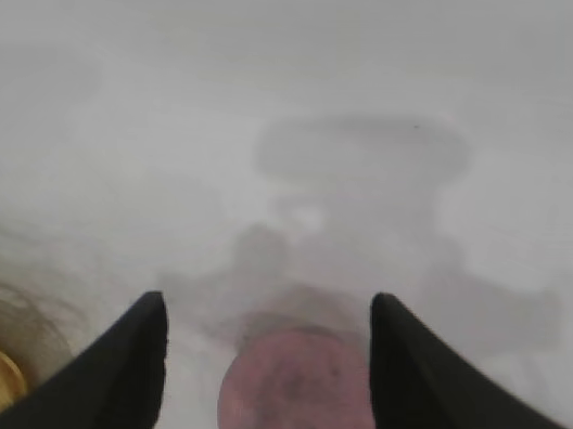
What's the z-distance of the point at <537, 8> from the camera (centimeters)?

About 21.5 centimetres from the camera.

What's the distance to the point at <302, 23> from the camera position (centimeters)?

It's about 22.9 centimetres away.

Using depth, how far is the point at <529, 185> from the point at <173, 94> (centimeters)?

It's about 14.8 centimetres.

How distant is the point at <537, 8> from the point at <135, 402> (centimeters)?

Roughly 20.4 centimetres.

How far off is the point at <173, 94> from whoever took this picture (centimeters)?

It's roughly 23.7 centimetres from the lens.

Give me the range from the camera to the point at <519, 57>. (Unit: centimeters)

Around 21.6 centimetres.

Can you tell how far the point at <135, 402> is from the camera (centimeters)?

Somewhere near 9.6 centimetres.

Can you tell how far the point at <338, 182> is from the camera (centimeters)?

I'd estimate 22.6 centimetres.

